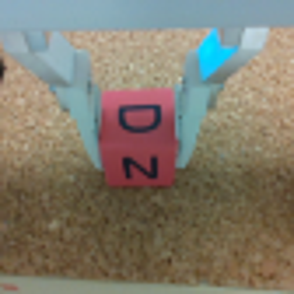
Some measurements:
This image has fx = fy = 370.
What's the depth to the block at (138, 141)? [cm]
Depth: 16.4 centimetres.
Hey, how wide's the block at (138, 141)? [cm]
Looks like 3.1 centimetres.
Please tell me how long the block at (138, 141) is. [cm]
It's about 4.6 centimetres long.
